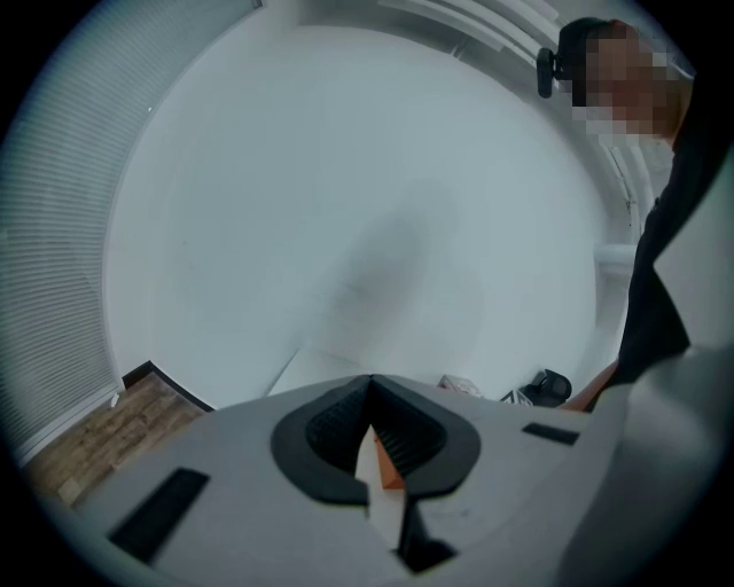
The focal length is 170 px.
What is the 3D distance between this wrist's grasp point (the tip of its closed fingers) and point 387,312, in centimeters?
54.9

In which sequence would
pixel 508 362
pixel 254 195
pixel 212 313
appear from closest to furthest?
pixel 254 195, pixel 212 313, pixel 508 362

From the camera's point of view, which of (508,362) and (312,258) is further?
(508,362)

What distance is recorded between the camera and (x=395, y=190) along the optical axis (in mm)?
583

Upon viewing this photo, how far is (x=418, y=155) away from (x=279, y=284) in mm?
740

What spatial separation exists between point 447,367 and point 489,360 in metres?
0.238

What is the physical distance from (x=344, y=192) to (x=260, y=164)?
0.363 metres

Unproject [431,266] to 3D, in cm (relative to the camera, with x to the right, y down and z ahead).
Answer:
(24.4, -9.6, 63.5)

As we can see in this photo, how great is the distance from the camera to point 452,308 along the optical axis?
668mm

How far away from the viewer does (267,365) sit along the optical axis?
66.3cm

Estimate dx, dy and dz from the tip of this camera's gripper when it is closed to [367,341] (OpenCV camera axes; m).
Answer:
(-0.010, 0.144, 0.561)

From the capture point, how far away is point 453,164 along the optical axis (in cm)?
57.5

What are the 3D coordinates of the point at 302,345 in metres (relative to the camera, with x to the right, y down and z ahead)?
(-0.266, 0.219, 0.657)

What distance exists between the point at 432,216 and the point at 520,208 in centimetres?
48.6

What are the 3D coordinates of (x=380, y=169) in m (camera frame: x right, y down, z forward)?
(0.045, -0.457, 0.565)

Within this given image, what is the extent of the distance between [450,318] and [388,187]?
1.870 ft

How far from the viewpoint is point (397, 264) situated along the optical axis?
2.057ft

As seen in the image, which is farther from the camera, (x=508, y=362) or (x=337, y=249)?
(x=508, y=362)

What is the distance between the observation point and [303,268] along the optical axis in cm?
60.9

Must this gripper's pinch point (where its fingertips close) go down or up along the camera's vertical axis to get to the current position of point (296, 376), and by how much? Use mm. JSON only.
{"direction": "down", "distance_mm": 211}

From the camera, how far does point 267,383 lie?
0.678 meters

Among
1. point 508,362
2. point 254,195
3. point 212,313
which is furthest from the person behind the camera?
point 508,362

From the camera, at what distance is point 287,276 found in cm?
60.9

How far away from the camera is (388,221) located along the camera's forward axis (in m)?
0.600

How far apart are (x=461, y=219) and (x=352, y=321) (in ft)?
1.943

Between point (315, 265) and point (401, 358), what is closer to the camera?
point (315, 265)

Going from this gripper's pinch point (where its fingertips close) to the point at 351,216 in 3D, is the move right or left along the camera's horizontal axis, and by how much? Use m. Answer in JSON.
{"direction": "left", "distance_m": 0.067}
